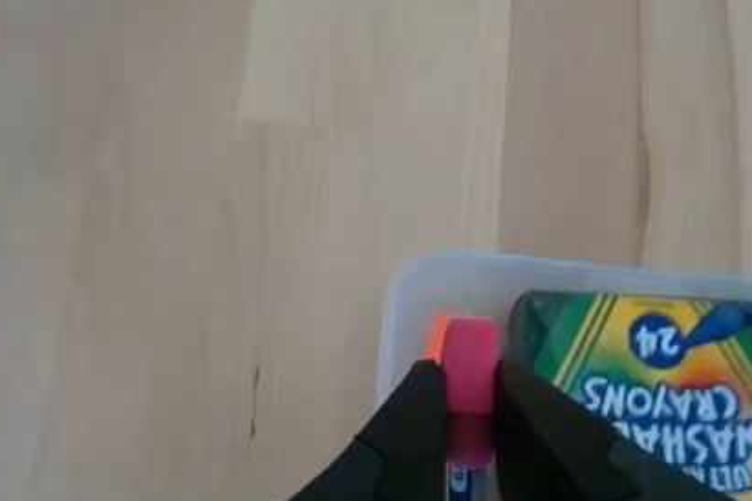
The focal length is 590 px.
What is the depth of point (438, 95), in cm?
21.2
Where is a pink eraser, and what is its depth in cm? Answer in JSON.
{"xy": [472, 333], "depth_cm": 10.0}
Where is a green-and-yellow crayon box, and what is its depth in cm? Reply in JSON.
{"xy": [666, 361], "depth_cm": 15.9}
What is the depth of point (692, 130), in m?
0.212
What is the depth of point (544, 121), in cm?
21.1
